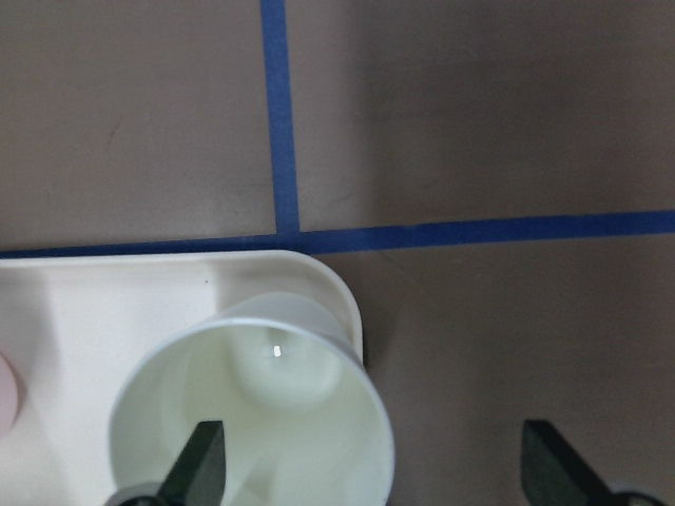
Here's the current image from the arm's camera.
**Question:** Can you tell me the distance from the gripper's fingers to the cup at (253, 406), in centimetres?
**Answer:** 8 centimetres

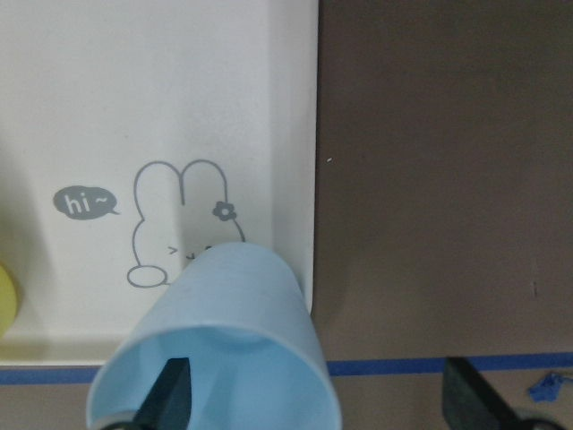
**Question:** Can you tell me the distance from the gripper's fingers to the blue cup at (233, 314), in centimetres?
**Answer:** 6 centimetres

